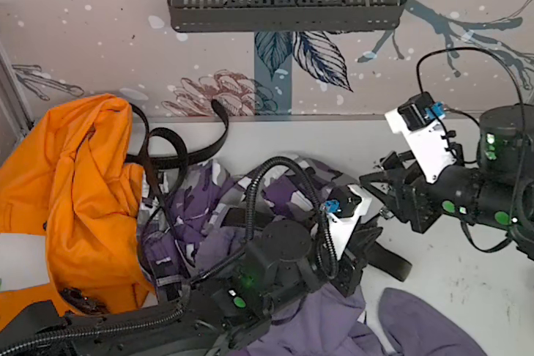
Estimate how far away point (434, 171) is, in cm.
58.4
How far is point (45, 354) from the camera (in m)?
0.48
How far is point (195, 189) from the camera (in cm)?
101.7
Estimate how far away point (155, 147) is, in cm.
119.1
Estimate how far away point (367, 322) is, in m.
0.91
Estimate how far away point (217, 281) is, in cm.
63.5
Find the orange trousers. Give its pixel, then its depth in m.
(74, 182), 0.964 m
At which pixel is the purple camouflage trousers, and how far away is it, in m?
(195, 217), 0.975 m
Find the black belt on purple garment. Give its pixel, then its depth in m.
(349, 282), 0.665 m
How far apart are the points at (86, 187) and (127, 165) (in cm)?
10.0
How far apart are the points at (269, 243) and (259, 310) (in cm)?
8.9
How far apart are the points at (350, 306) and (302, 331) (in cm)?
9.0
